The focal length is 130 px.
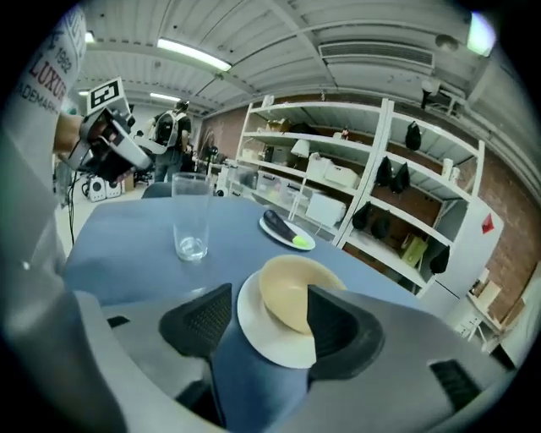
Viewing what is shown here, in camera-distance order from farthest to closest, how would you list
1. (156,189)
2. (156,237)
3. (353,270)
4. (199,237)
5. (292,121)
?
(292,121) → (156,189) → (353,270) → (156,237) → (199,237)

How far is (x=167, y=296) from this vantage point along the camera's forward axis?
116mm

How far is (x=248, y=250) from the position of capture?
25.0cm

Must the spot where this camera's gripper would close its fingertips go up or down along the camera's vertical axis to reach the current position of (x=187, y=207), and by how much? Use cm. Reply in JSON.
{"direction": "up", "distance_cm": 7.1}

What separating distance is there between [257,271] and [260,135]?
75.33 inches

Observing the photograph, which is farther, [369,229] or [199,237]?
[369,229]

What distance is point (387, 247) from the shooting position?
1.13 metres

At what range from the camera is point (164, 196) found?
390 millimetres

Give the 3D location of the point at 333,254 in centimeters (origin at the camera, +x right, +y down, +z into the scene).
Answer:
(17.4, 9.0, 32.8)

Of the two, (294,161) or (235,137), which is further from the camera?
(235,137)

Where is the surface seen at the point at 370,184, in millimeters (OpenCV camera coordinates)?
(849, -315, 899)

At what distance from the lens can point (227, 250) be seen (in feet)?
0.76

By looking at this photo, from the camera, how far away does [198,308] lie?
0.06 m

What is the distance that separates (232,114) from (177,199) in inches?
165.02

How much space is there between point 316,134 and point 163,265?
1.59 meters

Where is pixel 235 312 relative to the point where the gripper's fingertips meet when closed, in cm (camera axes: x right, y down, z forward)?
(-3.5, 5.5, 2.4)

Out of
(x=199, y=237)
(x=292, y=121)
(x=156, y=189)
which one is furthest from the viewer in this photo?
(x=292, y=121)

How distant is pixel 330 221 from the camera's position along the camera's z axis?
1.11m

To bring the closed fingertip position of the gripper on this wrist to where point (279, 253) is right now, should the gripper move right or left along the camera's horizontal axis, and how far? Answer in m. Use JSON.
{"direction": "right", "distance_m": 0.026}

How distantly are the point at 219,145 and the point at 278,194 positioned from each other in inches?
126.61

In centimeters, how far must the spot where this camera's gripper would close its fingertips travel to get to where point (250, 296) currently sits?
6.6

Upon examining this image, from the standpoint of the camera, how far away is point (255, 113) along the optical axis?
5.490ft

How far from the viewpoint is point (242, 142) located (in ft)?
6.26

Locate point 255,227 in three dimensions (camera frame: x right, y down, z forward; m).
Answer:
(-0.041, 0.017, 0.351)

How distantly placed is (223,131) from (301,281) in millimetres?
4369

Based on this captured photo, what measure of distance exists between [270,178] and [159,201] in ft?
4.44

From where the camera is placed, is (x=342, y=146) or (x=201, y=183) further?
(x=342, y=146)
